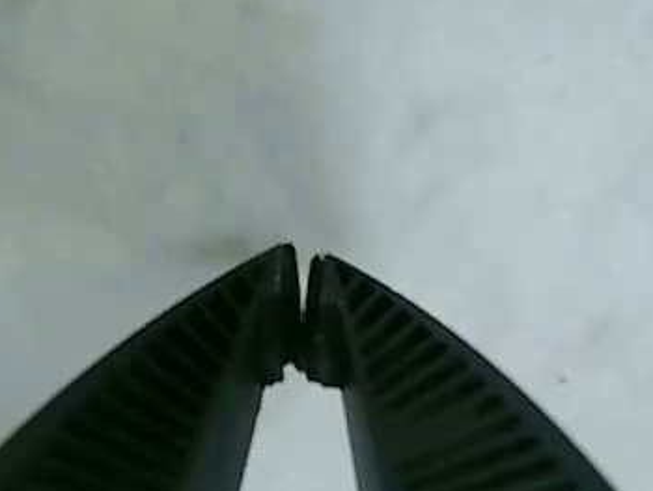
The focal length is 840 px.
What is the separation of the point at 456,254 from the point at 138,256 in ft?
0.153

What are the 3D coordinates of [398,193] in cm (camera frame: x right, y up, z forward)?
(1.0, 0.8, 12.2)

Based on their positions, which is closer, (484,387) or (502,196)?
(484,387)

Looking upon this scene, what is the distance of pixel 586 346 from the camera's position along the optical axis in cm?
13.4

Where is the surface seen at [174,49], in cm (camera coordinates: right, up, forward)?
(-2.1, 2.6, 11.2)

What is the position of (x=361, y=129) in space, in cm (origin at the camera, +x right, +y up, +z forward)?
(0.5, 1.6, 11.8)

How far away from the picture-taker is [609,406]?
5.43 inches

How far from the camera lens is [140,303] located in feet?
0.409

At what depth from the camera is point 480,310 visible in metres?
0.130

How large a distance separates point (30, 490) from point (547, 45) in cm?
8.5

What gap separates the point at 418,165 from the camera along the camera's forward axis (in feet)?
0.395

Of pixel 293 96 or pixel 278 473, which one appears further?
pixel 278 473

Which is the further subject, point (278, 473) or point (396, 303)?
point (278, 473)

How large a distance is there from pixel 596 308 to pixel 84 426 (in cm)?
7.9

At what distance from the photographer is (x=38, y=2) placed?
0.109m

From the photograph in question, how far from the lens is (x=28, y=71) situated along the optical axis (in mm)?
112

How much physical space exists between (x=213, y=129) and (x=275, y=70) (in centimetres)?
1.2

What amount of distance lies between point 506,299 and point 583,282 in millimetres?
12

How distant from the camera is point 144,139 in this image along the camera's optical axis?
116 millimetres

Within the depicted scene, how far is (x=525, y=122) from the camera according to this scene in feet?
0.392
